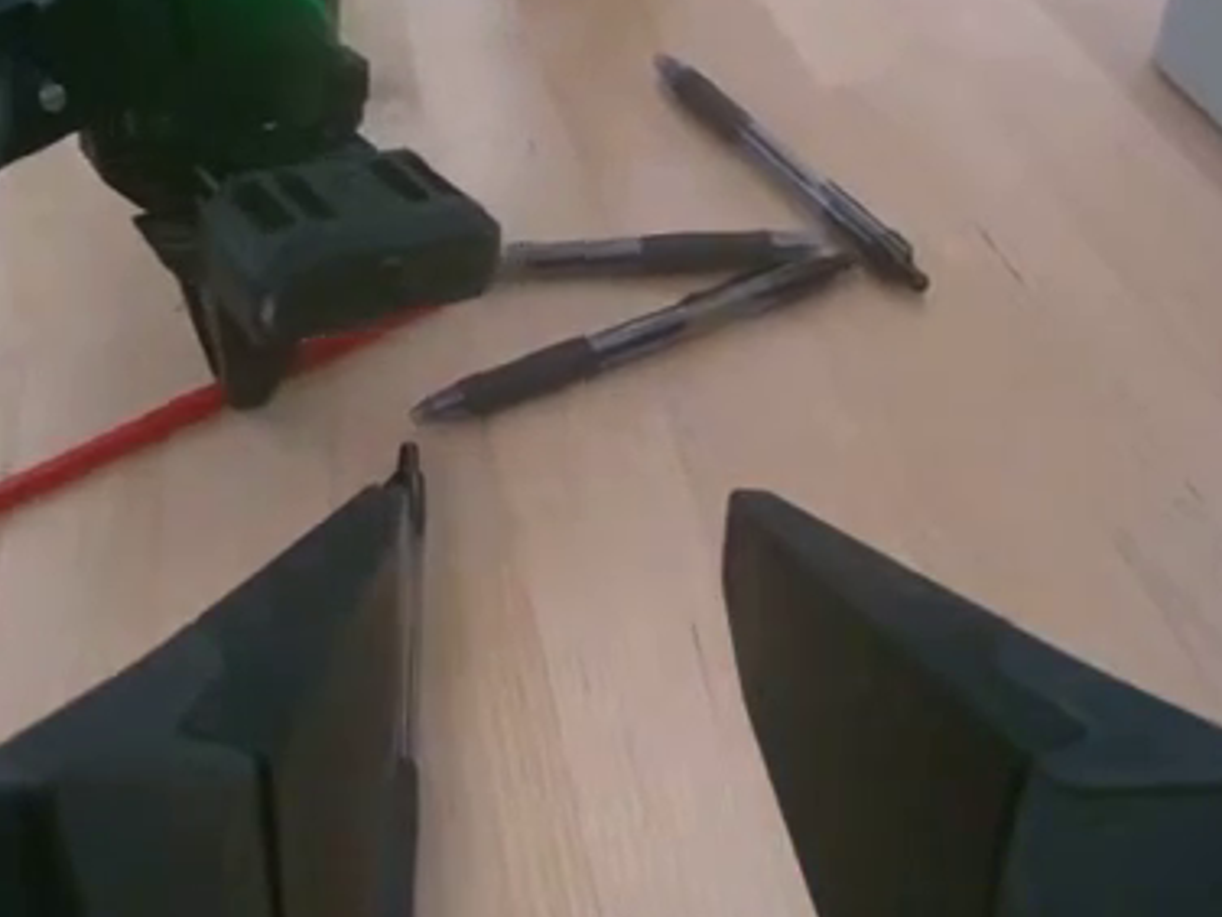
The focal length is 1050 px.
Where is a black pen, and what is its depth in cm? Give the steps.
Position in the image: (781, 284)
Endpoints: (418, 419), (854, 257)
Span in the image = sqrt((854 - 418)^2 + (419 - 257)^2) = 465 px
Actual span: about 14.3 cm
Distance from the camera = focal length * actual span / span in the image = 1050 * 14.3 / 465 = 32.3 cm
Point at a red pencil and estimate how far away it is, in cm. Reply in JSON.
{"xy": [209, 404], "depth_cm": 31.6}
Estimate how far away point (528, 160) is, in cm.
37.5
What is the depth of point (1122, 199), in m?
0.328
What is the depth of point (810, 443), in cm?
28.3
